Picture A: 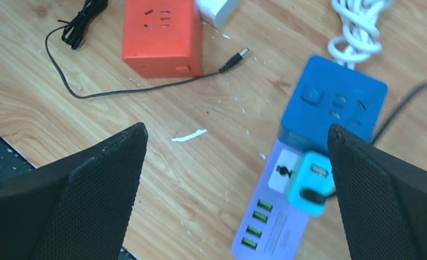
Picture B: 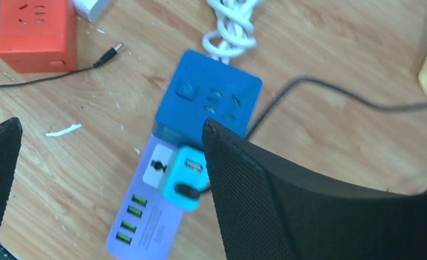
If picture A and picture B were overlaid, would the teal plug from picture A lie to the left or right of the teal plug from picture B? right
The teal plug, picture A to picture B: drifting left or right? left
